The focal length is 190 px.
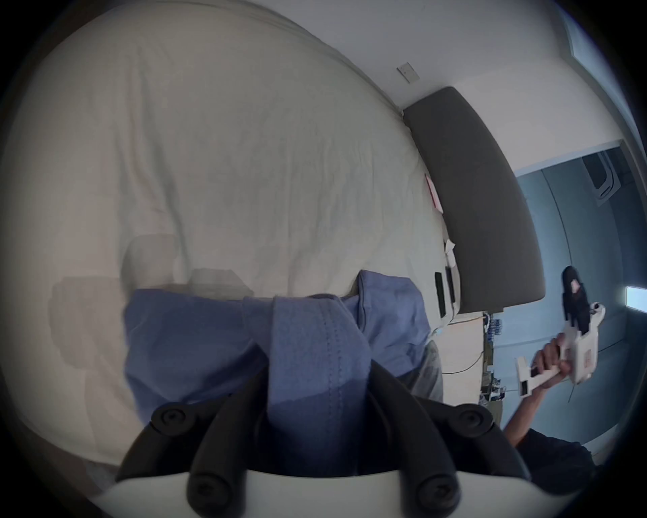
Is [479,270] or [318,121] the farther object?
[479,270]

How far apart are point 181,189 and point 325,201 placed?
0.602ft

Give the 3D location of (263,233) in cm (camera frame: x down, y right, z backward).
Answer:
(-2.7, -6.2, -18.6)

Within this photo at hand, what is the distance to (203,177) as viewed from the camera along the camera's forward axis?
15.1 cm

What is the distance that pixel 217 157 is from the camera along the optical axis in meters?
0.162

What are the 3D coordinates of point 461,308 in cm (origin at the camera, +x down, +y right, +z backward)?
(25.5, 72.9, -82.7)

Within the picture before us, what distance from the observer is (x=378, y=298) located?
25.1 centimetres

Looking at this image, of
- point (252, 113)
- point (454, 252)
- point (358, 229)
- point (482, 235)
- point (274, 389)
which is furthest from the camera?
point (454, 252)

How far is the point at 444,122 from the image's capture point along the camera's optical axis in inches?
34.15

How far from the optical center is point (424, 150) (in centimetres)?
99.5

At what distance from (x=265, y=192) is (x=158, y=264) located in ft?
0.434

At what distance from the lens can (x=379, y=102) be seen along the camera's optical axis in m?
0.722

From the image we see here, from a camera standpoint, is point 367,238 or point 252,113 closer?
point 252,113

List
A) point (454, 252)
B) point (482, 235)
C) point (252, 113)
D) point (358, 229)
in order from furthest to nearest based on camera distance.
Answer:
point (454, 252) → point (482, 235) → point (358, 229) → point (252, 113)

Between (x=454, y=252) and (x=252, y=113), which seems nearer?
(x=252, y=113)

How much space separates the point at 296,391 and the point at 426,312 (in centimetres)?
50.0

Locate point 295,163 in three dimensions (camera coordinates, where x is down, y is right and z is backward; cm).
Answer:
(-13.1, -3.9, -23.8)

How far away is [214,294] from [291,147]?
8.52 inches

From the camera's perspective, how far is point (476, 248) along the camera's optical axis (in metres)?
0.786

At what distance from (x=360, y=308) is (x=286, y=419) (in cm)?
19.3

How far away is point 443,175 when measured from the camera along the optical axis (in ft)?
2.992

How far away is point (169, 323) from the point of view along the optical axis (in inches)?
4.06

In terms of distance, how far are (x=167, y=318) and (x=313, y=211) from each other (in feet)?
0.656
